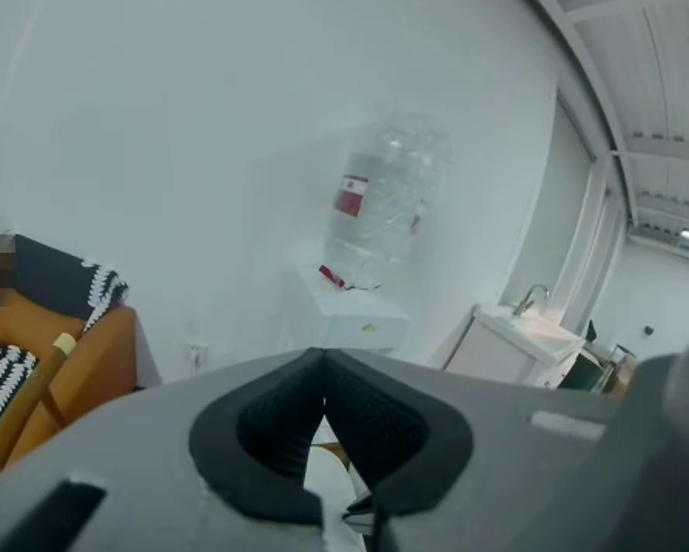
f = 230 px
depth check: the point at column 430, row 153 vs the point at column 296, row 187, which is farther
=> the point at column 296, row 187
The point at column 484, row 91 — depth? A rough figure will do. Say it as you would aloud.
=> seven hundred seventy-five millimetres
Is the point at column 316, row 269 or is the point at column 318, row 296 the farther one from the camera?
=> the point at column 316, row 269
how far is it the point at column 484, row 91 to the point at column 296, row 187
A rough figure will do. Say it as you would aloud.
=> nine hundred seventy millimetres
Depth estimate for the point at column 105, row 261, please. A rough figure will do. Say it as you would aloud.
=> five hundred fifty-five millimetres
